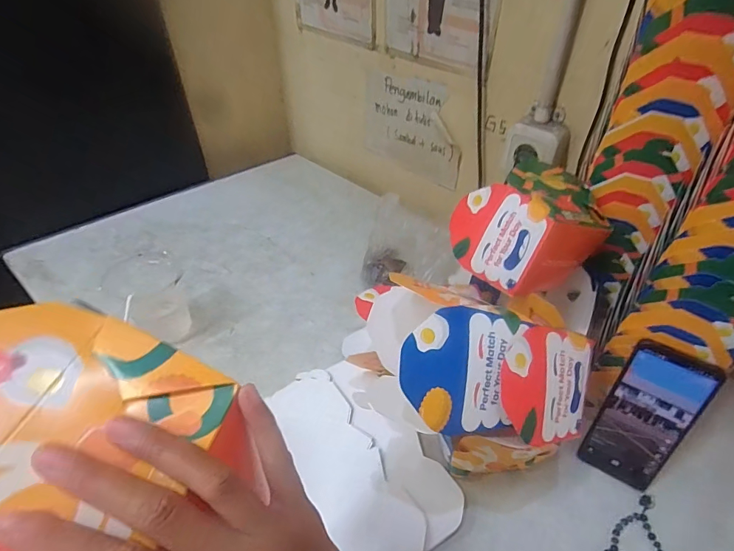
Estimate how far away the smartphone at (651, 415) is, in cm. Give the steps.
Edges: (686, 355), (613, 478)
Actual size parallel to the image plane ≈ 14.7 cm
Apparent size = √((686 - 613)² + (478 - 355)²) = 143 px
Focal length ≈ 430 px
Distance from the camera = focal length × actual size / apparent size = 430 × 14.7 / 143 = 44.2 cm
